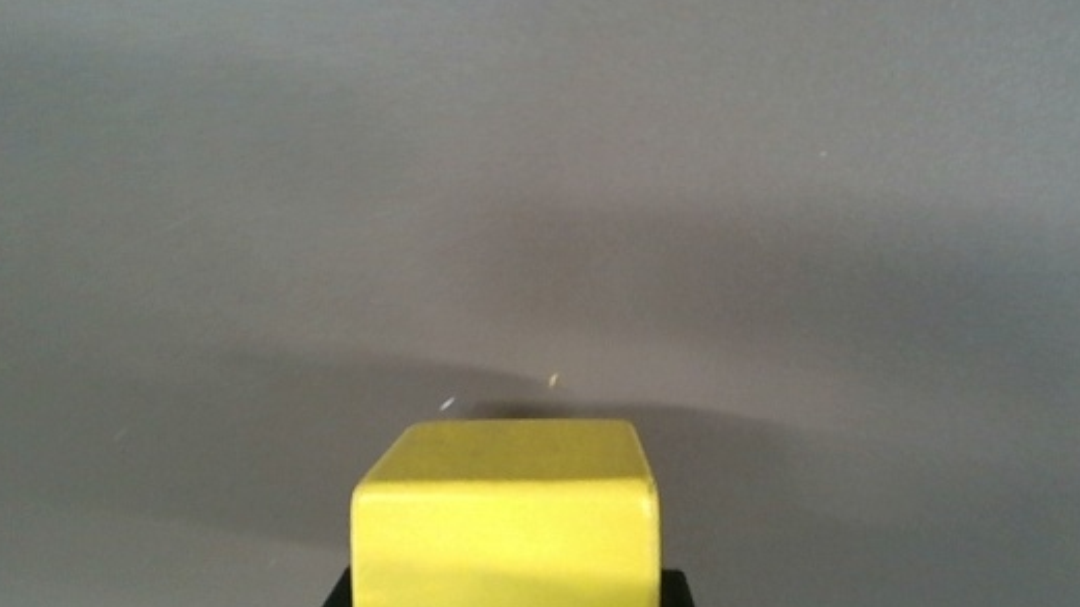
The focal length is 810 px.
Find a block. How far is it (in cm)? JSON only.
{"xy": [506, 535], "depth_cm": 13.2}
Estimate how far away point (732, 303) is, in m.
0.19
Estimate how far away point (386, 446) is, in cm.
20.2
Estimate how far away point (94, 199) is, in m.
0.19
